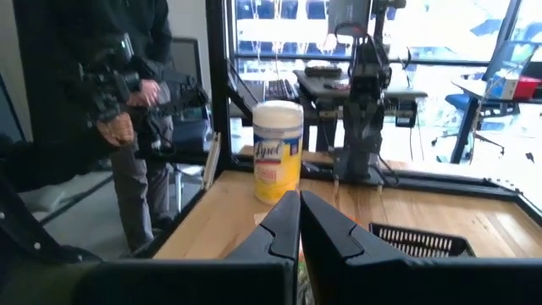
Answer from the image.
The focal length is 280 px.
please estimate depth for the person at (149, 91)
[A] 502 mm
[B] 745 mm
[B] 745 mm
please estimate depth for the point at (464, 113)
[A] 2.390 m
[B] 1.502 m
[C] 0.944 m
[A] 2.390 m
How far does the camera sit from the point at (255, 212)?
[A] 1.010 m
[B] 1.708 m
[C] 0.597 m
[C] 0.597 m
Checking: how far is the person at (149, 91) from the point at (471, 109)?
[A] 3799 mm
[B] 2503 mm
[B] 2503 mm
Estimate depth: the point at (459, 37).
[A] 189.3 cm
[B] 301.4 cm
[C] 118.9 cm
[B] 301.4 cm
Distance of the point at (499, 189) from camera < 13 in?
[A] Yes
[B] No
[B] No
